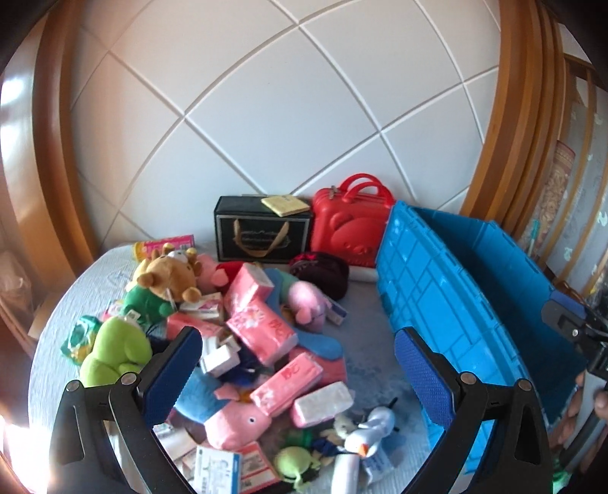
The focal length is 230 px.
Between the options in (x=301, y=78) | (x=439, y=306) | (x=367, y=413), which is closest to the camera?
(x=439, y=306)

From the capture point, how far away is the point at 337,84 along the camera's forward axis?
52.1 centimetres

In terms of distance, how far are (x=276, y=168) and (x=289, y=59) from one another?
338mm

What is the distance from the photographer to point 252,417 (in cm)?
32.6

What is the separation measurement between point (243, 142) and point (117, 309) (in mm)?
565

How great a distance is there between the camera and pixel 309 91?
0.530 meters

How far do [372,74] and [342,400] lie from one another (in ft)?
2.619

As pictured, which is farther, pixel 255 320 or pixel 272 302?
pixel 272 302

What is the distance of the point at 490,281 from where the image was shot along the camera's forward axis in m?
0.563

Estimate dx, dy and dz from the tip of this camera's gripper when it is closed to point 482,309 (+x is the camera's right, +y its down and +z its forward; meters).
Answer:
(0.262, 0.035, 0.134)

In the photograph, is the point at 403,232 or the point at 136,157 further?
the point at 136,157

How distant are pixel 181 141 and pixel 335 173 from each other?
0.485 meters

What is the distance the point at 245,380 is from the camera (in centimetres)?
36.8

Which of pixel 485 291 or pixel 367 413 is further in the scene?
pixel 485 291

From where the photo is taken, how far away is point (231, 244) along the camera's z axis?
0.662 meters

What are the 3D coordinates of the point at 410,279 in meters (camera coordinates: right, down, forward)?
(0.221, 0.035, 0.445)

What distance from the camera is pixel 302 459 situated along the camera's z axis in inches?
11.03

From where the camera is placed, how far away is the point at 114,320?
334 mm

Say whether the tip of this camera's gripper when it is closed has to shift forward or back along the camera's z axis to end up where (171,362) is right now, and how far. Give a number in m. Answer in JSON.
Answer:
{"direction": "back", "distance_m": 0.053}

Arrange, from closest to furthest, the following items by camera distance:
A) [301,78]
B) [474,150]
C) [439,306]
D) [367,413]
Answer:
1. [439,306]
2. [367,413]
3. [301,78]
4. [474,150]

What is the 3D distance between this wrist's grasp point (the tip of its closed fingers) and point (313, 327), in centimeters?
38.9

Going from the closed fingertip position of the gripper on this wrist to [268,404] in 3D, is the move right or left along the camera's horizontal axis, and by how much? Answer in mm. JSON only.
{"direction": "left", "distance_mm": 50}

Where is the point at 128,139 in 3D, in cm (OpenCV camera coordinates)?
(-53.4, -37.4, 50.3)

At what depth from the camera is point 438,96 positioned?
545 mm

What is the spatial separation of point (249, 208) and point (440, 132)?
0.698 m

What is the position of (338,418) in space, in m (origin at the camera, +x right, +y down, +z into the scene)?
(0.069, 0.296, 0.372)

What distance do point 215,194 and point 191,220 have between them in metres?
0.130
